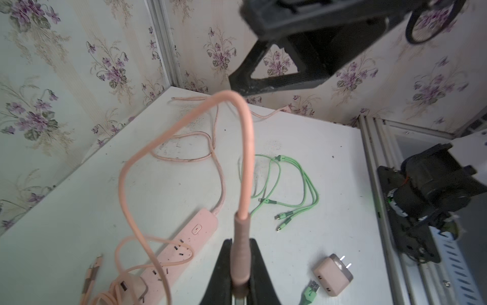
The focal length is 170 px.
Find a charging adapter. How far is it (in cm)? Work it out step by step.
Pixel: (333, 274)
Edges: (321, 285), (344, 265)
Apparent size = sqrt((344 - 321)^2 + (285 - 265)^2) = 30 px
Actual size ≈ 4.9 cm
Depth = focal length * actual size / apparent size = 170 * 4.9 / 30 = 27.8 cm
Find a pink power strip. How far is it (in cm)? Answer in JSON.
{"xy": [195, 234], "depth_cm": 31.3}
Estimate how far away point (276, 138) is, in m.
0.51
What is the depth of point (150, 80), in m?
0.63
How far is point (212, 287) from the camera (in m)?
0.06
